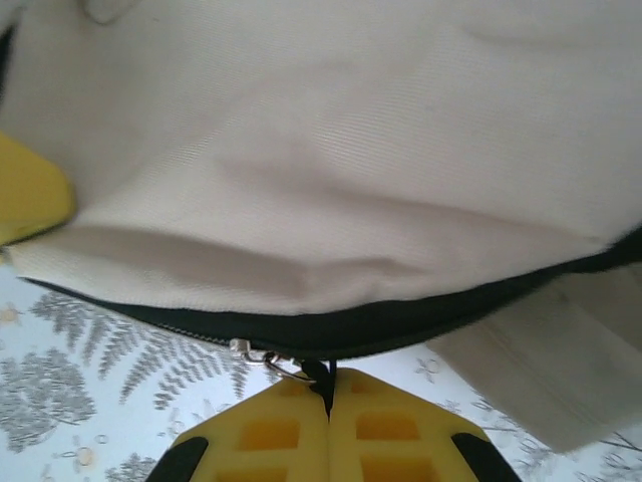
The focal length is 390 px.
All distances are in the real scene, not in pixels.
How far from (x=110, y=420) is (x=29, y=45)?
0.616 feet

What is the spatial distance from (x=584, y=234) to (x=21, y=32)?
24.7cm

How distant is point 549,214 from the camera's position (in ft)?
0.397

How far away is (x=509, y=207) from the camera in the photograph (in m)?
0.124

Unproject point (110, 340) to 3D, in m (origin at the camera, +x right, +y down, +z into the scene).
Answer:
(-0.116, 0.055, 0.212)

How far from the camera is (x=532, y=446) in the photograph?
0.159m

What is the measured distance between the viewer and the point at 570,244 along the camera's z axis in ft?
0.386

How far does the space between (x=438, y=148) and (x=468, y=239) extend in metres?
0.035

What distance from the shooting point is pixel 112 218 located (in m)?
0.124

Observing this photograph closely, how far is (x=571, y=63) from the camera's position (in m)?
0.134

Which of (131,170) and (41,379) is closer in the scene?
(131,170)

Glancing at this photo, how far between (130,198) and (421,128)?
103 millimetres

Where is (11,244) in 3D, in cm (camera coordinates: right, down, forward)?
(-8.6, 0.1, 10.6)

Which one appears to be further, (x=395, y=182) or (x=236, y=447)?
(x=395, y=182)

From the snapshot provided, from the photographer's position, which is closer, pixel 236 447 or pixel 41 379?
pixel 236 447

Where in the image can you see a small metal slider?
(256,353)

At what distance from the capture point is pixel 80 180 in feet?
0.454

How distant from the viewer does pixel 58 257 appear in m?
0.107
